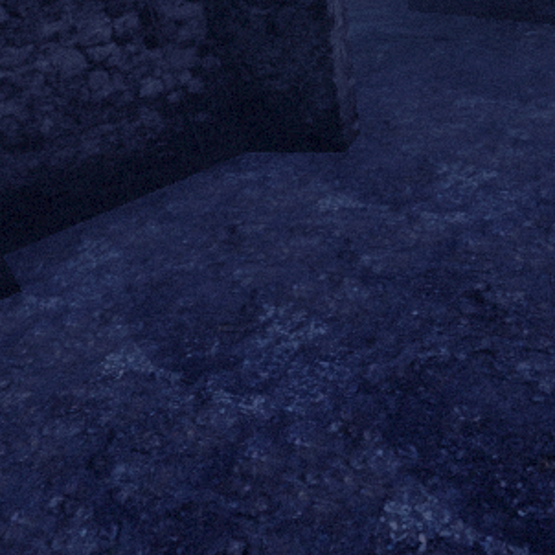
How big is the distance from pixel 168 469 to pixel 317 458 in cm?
118

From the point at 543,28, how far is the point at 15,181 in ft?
31.2

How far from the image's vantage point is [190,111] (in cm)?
901

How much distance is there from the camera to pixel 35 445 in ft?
16.5

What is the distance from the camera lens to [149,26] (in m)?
8.41

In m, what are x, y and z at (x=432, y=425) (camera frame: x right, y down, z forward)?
(1.17, 1.12, 4.21)

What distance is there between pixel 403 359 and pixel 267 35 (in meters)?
5.30

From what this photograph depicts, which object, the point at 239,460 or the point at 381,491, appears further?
the point at 239,460

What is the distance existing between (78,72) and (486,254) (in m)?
5.49

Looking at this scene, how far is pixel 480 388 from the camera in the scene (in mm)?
4419

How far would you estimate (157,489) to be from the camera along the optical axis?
4301 mm

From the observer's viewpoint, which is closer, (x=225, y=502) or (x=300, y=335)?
(x=225, y=502)

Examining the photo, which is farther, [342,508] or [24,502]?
[24,502]

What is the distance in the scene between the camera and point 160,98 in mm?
8758

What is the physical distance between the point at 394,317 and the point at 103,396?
2760mm

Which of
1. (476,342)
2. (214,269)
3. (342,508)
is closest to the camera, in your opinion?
(342,508)

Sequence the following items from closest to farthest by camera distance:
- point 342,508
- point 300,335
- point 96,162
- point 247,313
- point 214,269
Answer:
1. point 342,508
2. point 300,335
3. point 247,313
4. point 214,269
5. point 96,162

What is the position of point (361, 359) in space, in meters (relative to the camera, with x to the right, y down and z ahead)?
(0.73, 0.73, 5.03)

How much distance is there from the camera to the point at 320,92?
8564mm

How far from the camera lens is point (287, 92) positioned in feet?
28.8

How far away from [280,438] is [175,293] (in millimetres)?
2660

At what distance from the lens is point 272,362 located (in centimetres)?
526

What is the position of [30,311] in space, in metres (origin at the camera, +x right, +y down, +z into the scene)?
(-2.78, 0.45, 6.99)
